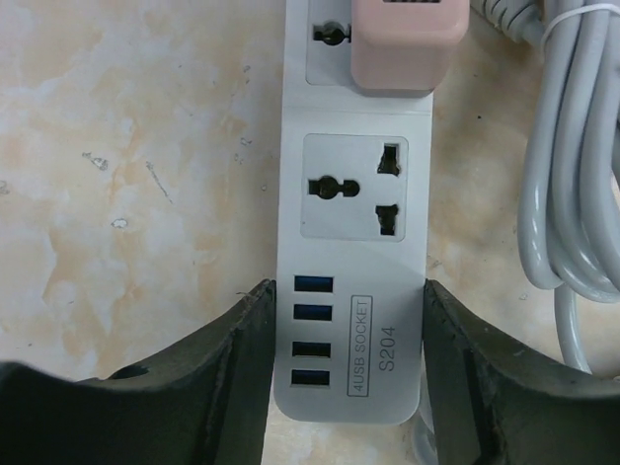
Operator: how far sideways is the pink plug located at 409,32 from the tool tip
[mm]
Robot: That's 13 millimeters to the right.
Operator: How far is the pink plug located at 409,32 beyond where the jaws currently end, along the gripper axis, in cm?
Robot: Approx. 1.4 centimeters.
